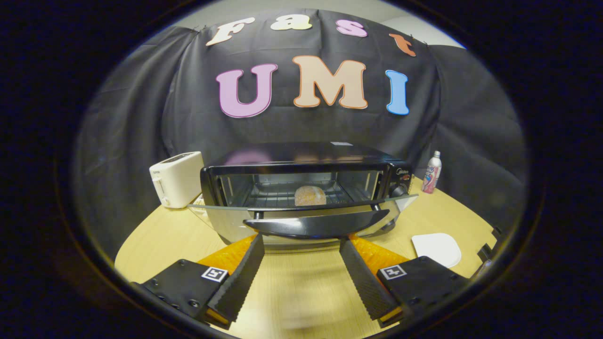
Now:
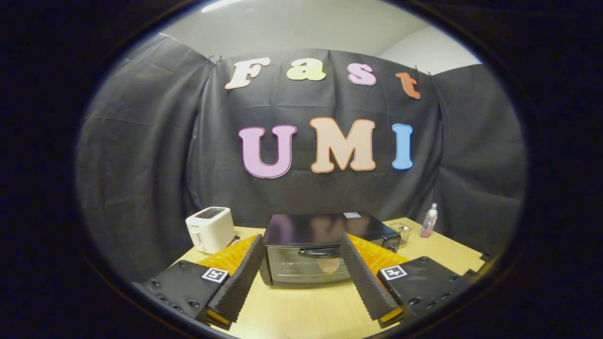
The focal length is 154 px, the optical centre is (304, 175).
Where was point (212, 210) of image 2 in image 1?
[181, 156]
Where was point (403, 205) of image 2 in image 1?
[400, 153]
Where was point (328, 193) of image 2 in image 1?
[313, 133]
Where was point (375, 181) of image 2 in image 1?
[368, 122]
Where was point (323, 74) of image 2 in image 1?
[309, 25]
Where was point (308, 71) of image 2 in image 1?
[294, 23]
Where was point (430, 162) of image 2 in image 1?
[428, 114]
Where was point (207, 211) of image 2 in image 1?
[176, 157]
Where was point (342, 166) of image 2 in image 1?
[329, 102]
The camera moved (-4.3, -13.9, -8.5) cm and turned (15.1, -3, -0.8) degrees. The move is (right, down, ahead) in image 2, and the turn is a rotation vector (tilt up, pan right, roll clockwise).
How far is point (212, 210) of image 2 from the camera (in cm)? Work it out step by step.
Match in image 1: (181, 156)
Lens distortion: too large to triangulate
Depth by eye ≈ 57.2 cm
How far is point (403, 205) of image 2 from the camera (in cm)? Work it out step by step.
Match in image 1: (400, 153)
Lens distortion: too large to triangulate
Depth by eye ≈ 81.0 cm
